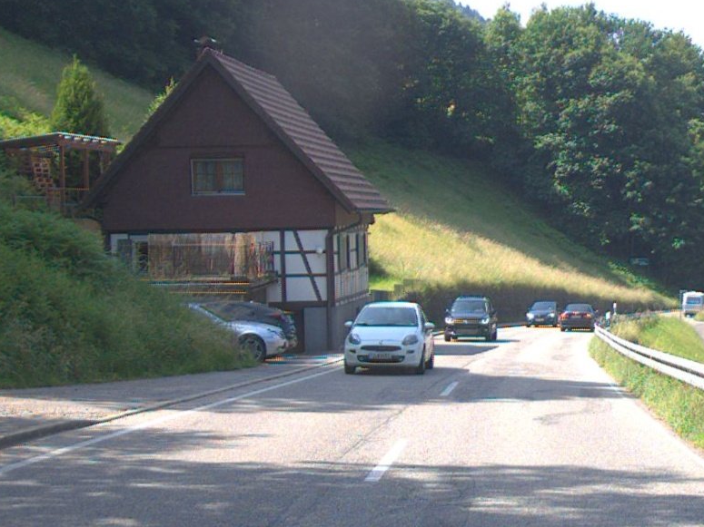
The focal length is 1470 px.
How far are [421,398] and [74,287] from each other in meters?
8.15

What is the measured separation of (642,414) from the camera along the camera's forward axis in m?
20.6

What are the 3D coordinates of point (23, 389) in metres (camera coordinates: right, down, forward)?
(-5.20, 1.93, 24.48)

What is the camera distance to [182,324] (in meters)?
31.8

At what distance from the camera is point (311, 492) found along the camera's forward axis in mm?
12234

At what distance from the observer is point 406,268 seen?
74.5m

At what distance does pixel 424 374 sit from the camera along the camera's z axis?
1221 inches

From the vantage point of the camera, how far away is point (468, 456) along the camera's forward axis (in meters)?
15.0

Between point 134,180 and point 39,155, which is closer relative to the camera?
point 134,180

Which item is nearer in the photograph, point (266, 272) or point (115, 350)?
point (115, 350)

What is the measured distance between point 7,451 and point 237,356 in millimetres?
17372

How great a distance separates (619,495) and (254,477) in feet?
10.9

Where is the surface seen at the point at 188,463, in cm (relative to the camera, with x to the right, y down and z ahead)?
(-156, 184, 1446)

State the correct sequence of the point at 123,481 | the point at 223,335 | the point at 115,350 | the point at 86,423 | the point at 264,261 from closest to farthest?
the point at 123,481 < the point at 86,423 < the point at 115,350 < the point at 223,335 < the point at 264,261

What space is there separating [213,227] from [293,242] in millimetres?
2383

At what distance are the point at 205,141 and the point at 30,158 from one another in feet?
21.5

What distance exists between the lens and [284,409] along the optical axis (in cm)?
2136

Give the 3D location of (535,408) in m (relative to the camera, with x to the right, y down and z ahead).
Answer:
(2.73, 2.07, 21.72)

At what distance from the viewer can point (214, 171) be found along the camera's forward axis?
44.6 m

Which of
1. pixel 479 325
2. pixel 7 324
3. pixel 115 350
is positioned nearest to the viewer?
pixel 7 324

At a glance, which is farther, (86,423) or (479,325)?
(479,325)

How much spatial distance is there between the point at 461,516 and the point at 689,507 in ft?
6.04

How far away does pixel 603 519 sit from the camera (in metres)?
10.5
